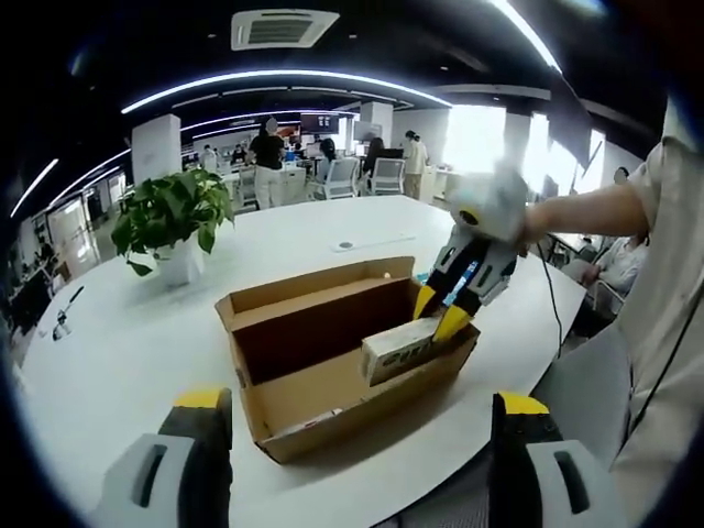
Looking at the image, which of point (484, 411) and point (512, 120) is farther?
point (512, 120)

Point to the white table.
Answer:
[110,341]

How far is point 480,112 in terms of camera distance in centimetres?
344.2

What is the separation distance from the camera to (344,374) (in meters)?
0.319

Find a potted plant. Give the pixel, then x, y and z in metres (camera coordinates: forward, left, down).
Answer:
[171,220], at (0.355, 0.410, -0.142)

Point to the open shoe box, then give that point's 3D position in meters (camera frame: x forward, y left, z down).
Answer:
(330, 358), at (0.344, 0.050, 0.110)

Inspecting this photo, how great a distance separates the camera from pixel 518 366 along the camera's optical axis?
1.074ft

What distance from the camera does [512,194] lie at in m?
0.169

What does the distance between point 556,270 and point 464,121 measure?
5009 millimetres

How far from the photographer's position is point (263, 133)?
2092mm

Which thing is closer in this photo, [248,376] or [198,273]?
[248,376]

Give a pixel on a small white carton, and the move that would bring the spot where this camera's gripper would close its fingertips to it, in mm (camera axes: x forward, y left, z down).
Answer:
(395,349), offset (95, -34, 10)

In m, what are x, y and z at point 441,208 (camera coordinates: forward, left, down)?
(4.150, -1.531, -1.523)

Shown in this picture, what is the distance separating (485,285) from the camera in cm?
21.5

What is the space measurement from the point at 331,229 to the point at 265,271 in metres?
0.326

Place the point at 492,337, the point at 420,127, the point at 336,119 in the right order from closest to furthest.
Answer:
1. the point at 492,337
2. the point at 336,119
3. the point at 420,127

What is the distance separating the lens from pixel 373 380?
9.02 inches

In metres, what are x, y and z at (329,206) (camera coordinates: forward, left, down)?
(1.059, 0.160, -0.386)

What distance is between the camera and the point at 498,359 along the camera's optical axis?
13.59 inches

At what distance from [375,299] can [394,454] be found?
228mm

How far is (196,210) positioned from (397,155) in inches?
127.89
